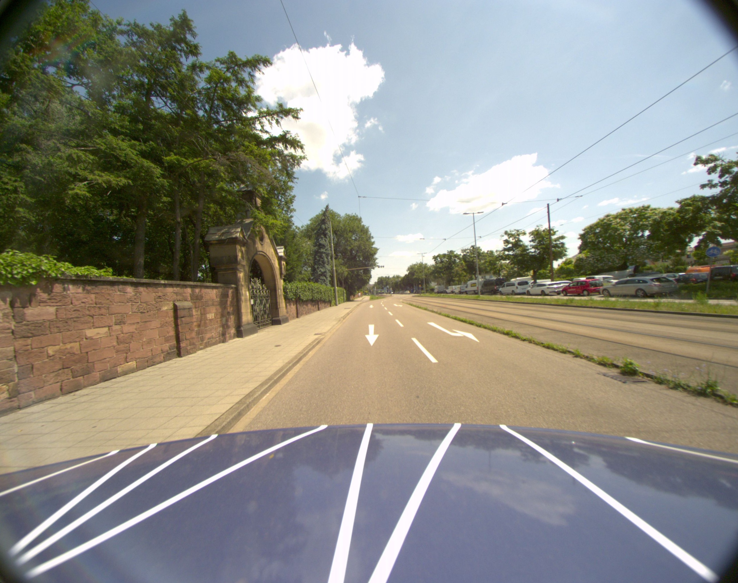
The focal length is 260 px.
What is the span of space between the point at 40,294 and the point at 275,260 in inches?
381

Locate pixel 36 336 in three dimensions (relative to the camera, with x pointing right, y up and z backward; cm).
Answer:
(-496, -63, -385)

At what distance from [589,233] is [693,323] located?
5614cm

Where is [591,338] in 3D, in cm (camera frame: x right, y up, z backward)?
(627, -123, -735)

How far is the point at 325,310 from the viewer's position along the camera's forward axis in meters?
25.5

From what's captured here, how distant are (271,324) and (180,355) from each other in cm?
685

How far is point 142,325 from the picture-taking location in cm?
560

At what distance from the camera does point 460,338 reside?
8597mm

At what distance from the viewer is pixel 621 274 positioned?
151ft

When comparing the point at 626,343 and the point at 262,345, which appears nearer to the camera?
the point at 626,343

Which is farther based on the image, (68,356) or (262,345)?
(262,345)

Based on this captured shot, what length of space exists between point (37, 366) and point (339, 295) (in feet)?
109

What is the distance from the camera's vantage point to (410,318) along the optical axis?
15250 mm

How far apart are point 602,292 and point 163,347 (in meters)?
29.1

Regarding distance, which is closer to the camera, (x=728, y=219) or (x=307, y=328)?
(x=307, y=328)

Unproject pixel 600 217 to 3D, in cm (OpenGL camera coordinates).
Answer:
(4501, 1499, -5076)

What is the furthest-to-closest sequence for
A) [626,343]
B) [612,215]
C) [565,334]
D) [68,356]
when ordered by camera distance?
[612,215] > [565,334] > [626,343] > [68,356]

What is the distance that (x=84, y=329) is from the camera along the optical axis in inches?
177

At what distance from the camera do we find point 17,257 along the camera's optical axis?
592 inches

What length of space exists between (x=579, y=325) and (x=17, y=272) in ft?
45.1

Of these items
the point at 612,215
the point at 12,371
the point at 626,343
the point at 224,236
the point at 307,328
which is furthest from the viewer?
the point at 612,215

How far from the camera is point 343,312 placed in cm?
2140

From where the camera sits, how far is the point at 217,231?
9404 mm
